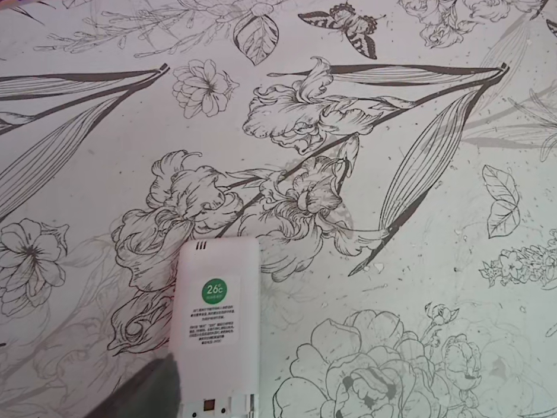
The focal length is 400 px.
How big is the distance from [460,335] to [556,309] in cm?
8.0

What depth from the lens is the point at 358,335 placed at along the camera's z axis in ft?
0.93

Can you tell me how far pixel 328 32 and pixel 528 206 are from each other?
0.26 metres

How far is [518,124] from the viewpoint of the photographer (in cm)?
34.3

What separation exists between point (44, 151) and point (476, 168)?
1.162 ft

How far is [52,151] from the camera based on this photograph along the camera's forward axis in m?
0.36

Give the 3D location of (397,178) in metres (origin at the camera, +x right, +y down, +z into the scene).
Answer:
(0.101, -0.024, 0.329)

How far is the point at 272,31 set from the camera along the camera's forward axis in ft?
1.34

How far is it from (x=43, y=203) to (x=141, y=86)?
117 millimetres

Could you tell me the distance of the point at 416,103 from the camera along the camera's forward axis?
0.36m

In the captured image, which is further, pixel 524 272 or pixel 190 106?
pixel 190 106

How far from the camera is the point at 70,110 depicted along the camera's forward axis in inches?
14.92

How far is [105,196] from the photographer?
1.123ft

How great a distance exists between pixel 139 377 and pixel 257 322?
7.16 inches

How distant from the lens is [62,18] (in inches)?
16.83

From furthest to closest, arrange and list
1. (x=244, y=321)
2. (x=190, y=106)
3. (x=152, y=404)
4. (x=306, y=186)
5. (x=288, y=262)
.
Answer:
(x=190, y=106), (x=306, y=186), (x=288, y=262), (x=244, y=321), (x=152, y=404)

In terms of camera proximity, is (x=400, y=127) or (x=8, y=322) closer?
(x=8, y=322)

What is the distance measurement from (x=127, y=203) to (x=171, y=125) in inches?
2.82

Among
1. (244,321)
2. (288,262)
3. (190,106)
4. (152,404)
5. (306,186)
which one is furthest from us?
(190,106)

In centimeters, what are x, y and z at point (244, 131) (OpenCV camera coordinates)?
(-2.7, -6.4, 36.0)

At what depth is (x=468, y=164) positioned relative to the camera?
0.33 meters

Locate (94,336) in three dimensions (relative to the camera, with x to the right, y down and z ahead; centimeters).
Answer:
(-11.1, 7.3, 30.1)

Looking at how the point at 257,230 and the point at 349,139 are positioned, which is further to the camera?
the point at 349,139
